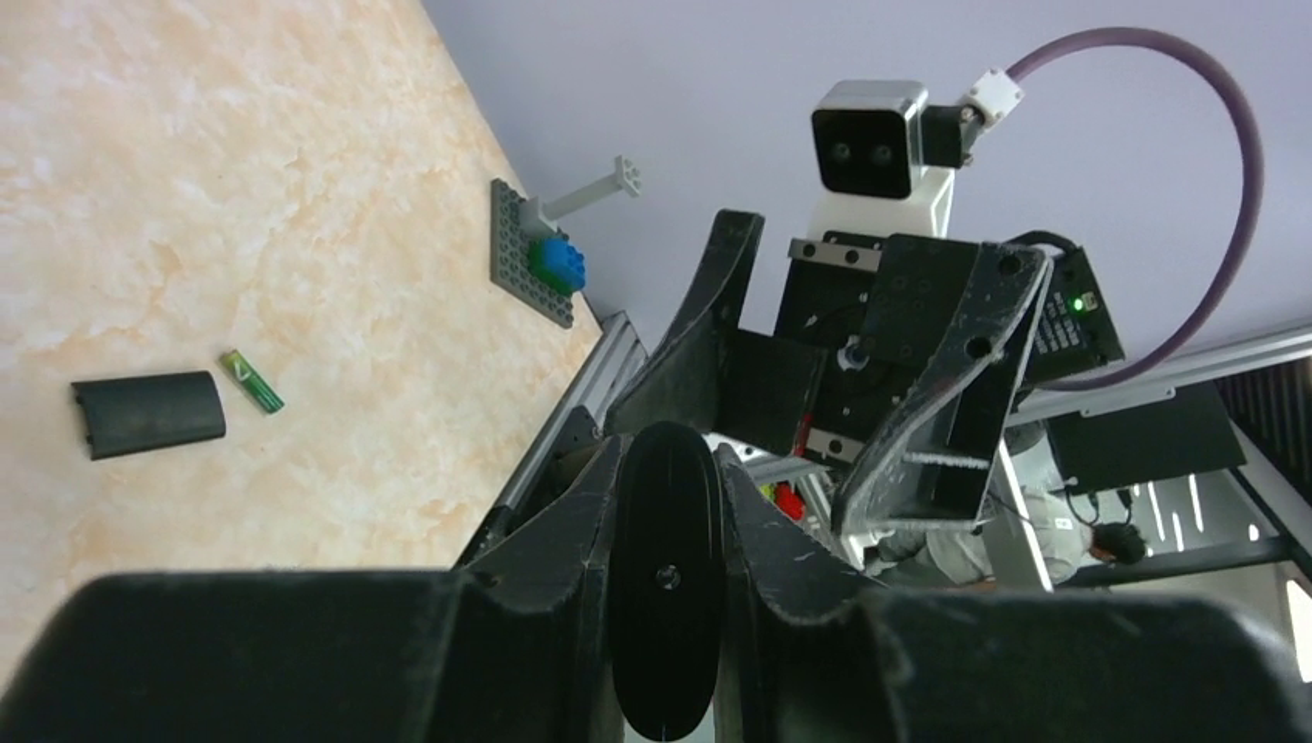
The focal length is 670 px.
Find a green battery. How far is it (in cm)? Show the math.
Pixel: (234, 362)
Endpoints: (226, 353), (275, 411)
Apparent size = √((275 - 226)² + (411 - 353)²) = 76 px
Physical size ≈ 4.3 cm
Depth = focal length · physical size / apparent size = 670 · 4.3 / 76 = 37.9 cm
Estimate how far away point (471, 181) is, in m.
0.681
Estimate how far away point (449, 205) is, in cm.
63.7
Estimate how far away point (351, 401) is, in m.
0.469
